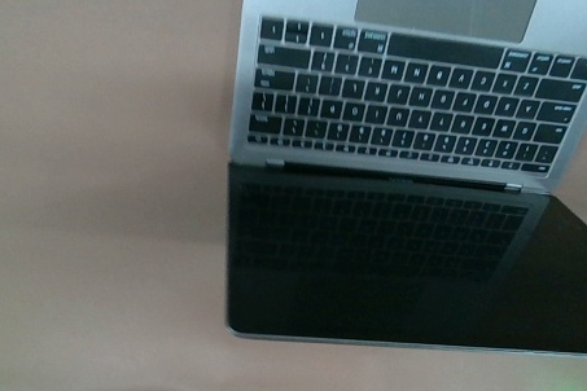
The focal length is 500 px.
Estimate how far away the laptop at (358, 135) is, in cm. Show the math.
True span ≈ 30.1 cm
Endpoints: (232, 135), (579, 135)
Apparent span = 579 - 232 = 347 px
Distance from the camera = focal length × true span / apparent span = 500 × 30.1 / 347 = 43.4 cm
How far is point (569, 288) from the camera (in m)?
0.341
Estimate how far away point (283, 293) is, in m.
0.303
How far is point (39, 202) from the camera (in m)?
0.443
